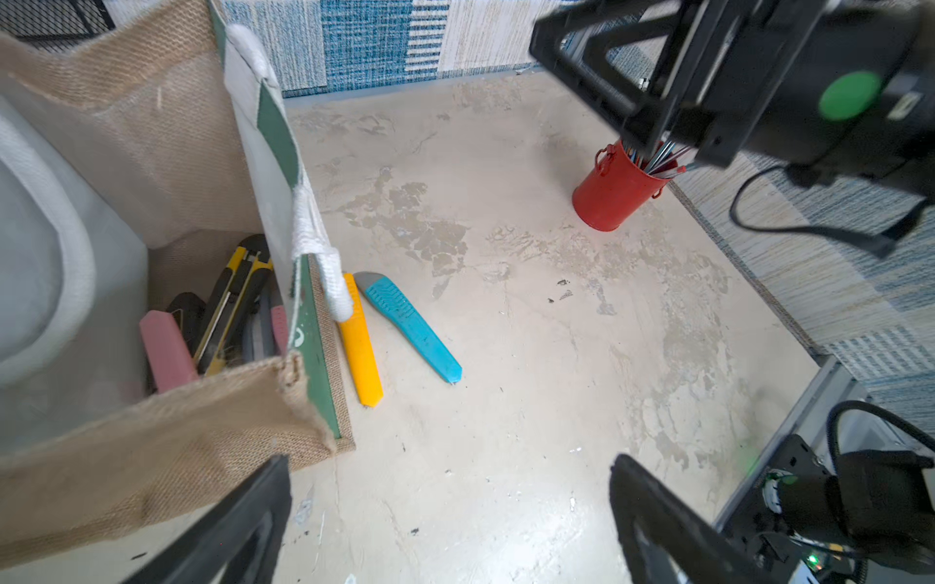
The separation between the fingertips and the blue knife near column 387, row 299 measures 11.4 inches.
